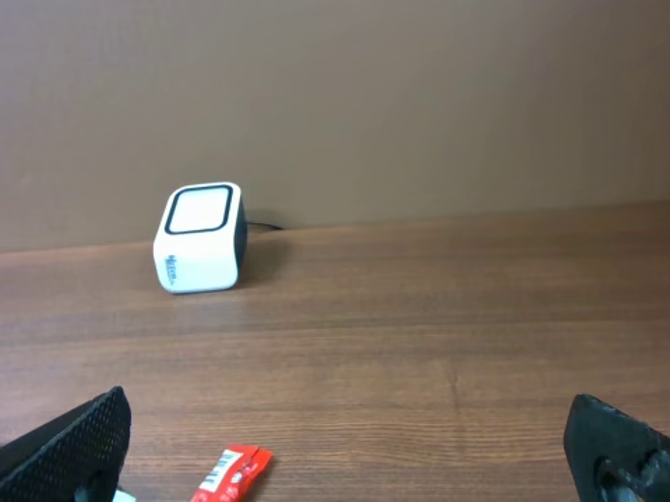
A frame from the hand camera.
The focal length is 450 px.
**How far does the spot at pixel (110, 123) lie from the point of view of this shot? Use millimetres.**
586

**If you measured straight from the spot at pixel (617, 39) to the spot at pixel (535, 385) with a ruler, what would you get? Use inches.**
16.9

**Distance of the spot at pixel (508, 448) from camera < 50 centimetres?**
Yes.

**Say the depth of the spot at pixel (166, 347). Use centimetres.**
42.5

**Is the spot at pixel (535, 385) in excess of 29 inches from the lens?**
No.

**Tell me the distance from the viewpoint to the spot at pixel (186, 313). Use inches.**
18.7

